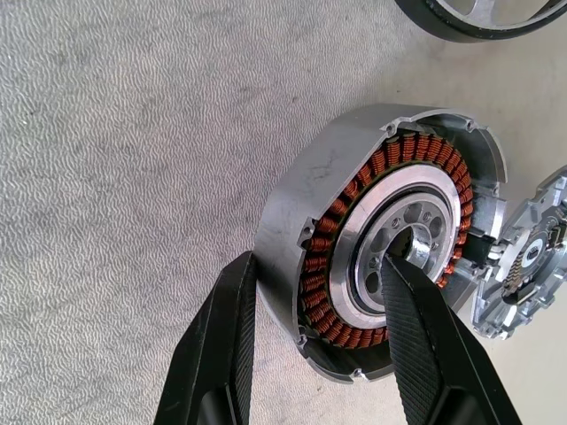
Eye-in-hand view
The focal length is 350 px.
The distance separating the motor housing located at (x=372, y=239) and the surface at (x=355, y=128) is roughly 30 millimeters.
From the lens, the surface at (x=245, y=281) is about 82 millimeters away.
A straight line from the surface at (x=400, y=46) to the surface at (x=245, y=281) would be 104 millimeters long.
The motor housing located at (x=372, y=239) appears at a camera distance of 96 millimeters.
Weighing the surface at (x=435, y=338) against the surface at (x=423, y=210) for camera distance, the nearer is the surface at (x=435, y=338).
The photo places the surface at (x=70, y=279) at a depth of 90 millimeters.
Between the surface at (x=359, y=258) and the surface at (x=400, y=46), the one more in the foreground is the surface at (x=359, y=258).
